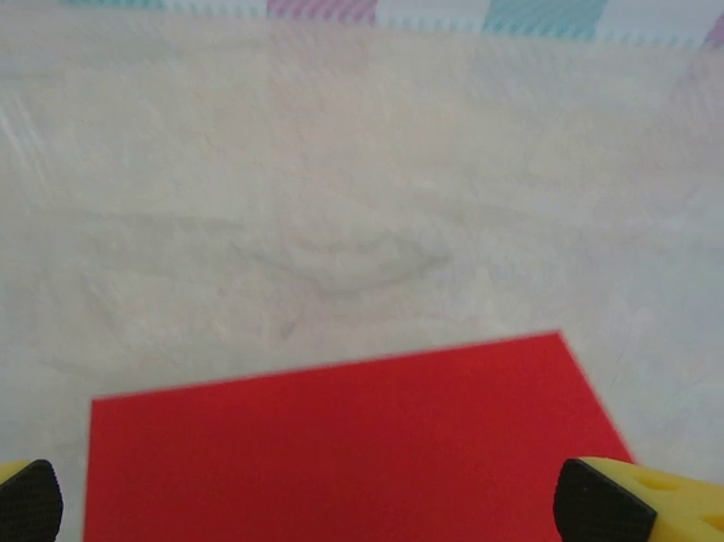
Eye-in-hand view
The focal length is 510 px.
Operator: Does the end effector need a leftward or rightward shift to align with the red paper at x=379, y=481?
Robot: Right.
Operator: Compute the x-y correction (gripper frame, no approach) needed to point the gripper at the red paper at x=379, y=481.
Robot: 26 millimeters right, then 60 millimeters down.
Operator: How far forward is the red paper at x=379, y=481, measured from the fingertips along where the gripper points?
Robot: 59 millimeters.
